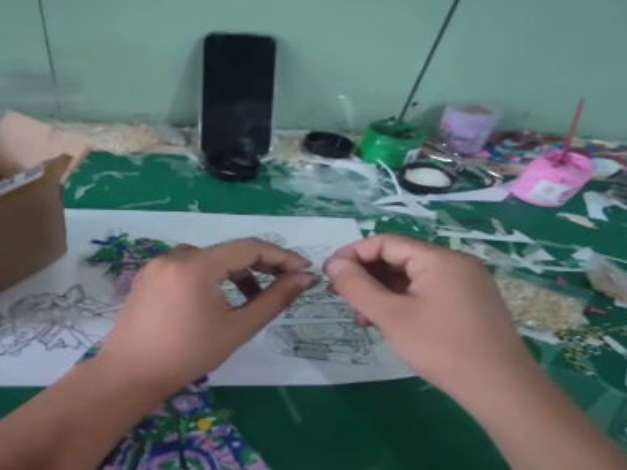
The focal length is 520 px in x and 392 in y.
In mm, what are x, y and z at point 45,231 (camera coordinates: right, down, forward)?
(-177, -4, 324)

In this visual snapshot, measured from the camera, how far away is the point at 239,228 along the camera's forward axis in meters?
0.437

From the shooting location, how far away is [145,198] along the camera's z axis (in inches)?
17.88

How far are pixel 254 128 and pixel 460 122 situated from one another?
0.238 m

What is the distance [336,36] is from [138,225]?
33.7cm

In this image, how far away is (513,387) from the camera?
0.763 ft

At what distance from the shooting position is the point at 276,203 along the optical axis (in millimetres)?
484

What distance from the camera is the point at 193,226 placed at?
42.4cm

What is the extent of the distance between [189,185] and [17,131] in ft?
0.589

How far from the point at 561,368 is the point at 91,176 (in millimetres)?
423

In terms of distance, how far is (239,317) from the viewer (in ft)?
0.835

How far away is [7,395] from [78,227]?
0.602 feet

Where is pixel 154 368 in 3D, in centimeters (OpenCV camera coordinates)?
(-7.4, 8.2, 23.0)

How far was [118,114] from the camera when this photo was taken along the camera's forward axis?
1.905 ft

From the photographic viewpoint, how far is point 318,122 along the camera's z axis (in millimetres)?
636

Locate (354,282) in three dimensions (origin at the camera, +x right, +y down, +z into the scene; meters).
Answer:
(0.019, 0.032, 0.264)

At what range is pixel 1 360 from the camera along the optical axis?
27.8cm
